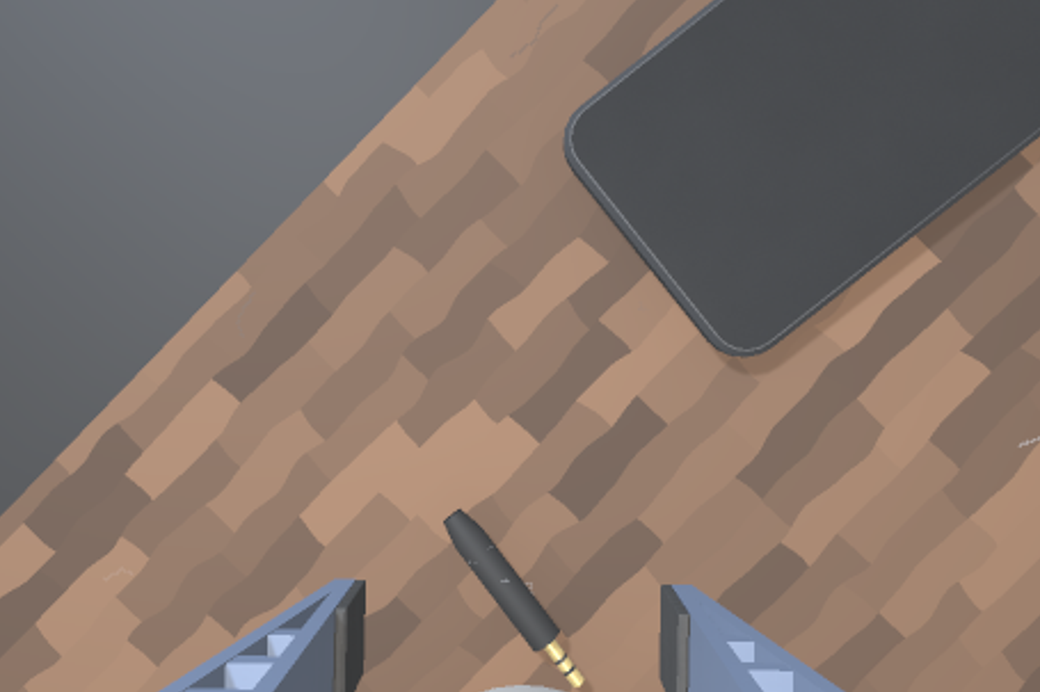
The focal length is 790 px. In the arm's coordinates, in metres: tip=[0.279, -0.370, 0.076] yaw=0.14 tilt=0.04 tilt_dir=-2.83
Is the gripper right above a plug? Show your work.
Plug: pixel (508, 590)
Going straight down, the gripper lands at: (523, 545)
Offset right in the picture: about -0.003 m
Offset up in the picture: about -0.010 m
Picture right, in the arm's axes = (cos(yaw), sin(yaw)) = (cos(0.14), sin(0.14)) = (0.990, 0.140)
Picture up, in the arm's axes = (-sin(yaw), cos(yaw)) = (-0.140, 0.990)
Move = offset right * picture right + offset up * picture up = -0.003 * (0.990, 0.140) + (-0.010) * (-0.140, 0.990) = (-0.002, -0.010) m
Target = tip + move = (0.279, -0.370) + (-0.002, -0.010) = (0.277, -0.380) m
Distance to move = sqrt((-0.002)^2 + (-0.010)^2) = 0.010 m
Lined up (within 0.02 m)? 0.010 < 0.02, so yes
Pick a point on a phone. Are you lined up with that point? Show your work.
Phone: pixel (890, 60)
Going straight down, the gripper lands at: (523, 545)
Offset right in the picture: about 0.089 m
Offset up in the picture: about 0.124 m
Picture right, in the arm's axes = (cos(yaw), sin(yaw)) = (cos(0.14), sin(0.14)) = (0.990, 0.140)
Picture up, in the arm's axes = (-sin(yaw), cos(yaw)) = (-0.140, 0.990)
Move = offset right * picture right + offset up * picture up = 0.089 * (0.990, 0.140) + 0.124 * (-0.140, 0.990) = (0.071, 0.135) m
Target = tip + move = (0.279, -0.370) + (0.071, 0.135) = (0.350, -0.235) m
Distance to move = sqrt(0.071^2 + 0.135^2) = 0.153 m
Lined up (within 0.02 m)? 0.153 >= 0.02, so no
